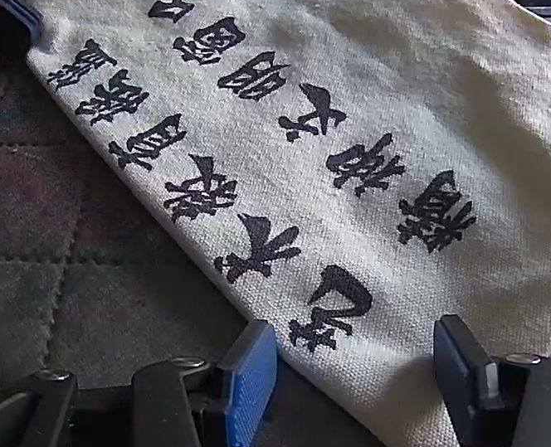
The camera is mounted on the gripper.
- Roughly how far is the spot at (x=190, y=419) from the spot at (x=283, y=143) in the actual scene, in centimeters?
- 11.1 centimeters.
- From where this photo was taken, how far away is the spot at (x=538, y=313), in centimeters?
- 13.6 centimeters.
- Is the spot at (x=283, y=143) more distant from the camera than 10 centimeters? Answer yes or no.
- Yes.
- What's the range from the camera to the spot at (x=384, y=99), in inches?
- 7.2 inches.
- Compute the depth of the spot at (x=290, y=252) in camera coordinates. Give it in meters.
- 0.158 meters.
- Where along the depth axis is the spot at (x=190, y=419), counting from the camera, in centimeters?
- 8.2 centimeters.
